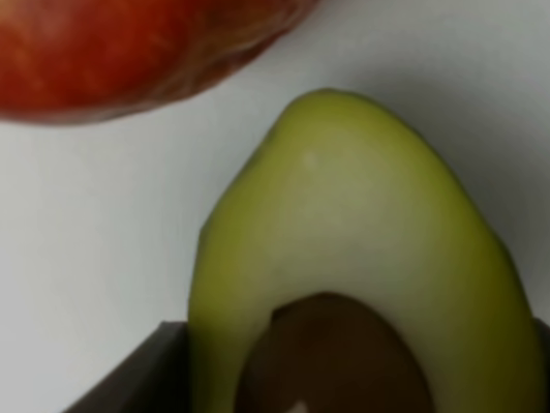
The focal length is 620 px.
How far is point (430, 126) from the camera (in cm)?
13.0
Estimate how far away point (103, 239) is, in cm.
14.7
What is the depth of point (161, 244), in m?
0.145
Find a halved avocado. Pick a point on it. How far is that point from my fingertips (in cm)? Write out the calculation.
Where the fingertips would meet: pixel (353, 356), depth ≈ 12.0 cm
Halved avocado: pixel (343, 207), depth ≈ 9.6 cm
Ahead = object depth − fingertip depth = 9.6 − 12.0 = -2.4 cm
Right of the fingertips ≈ -0.2 cm
Down from the fingertips ≈ -2.9 cm
Straight-line distance = √(ahead² + right² + down²) = √((-2.4)² + (-0.2)² + (-2.9)²) = 3.8 cm
